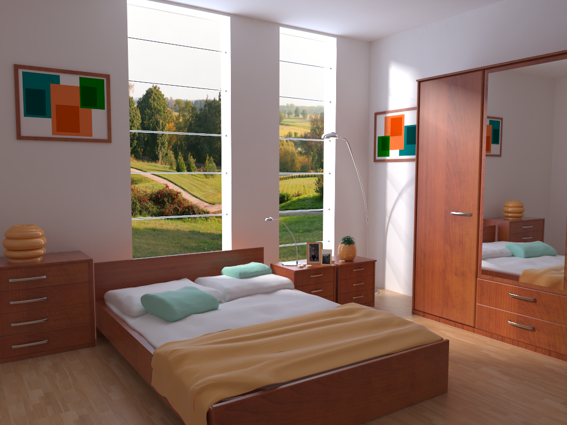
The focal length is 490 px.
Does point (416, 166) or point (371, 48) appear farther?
point (371, 48)

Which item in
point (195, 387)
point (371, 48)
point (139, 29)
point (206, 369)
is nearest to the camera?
point (195, 387)

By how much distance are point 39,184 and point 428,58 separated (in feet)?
11.5

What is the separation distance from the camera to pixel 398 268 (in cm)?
498

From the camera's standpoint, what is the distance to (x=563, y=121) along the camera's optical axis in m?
3.12

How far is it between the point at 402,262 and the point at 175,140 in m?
3.20

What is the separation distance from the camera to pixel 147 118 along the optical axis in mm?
6022

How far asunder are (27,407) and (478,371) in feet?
8.43

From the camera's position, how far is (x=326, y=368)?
229 centimetres

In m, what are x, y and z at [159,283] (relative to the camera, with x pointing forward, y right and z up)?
(3.67, -0.92, -0.53)

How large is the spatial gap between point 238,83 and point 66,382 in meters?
2.75

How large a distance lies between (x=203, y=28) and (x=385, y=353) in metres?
5.12

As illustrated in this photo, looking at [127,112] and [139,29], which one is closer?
[127,112]

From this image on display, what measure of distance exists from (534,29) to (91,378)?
3.94 meters

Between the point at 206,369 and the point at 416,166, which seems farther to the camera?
the point at 416,166

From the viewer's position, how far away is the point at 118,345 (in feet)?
10.1

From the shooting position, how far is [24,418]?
242 cm

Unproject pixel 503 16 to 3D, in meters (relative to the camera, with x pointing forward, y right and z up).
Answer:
(3.93, 1.76, 1.57)

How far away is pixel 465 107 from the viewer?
147 inches

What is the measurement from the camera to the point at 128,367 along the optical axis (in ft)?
10.1

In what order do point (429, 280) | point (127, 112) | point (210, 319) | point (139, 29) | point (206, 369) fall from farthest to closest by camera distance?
point (139, 29)
point (429, 280)
point (127, 112)
point (210, 319)
point (206, 369)

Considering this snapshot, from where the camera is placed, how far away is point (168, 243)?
6.27m

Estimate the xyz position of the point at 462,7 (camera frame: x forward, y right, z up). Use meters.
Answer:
(4.09, 1.49, 1.71)
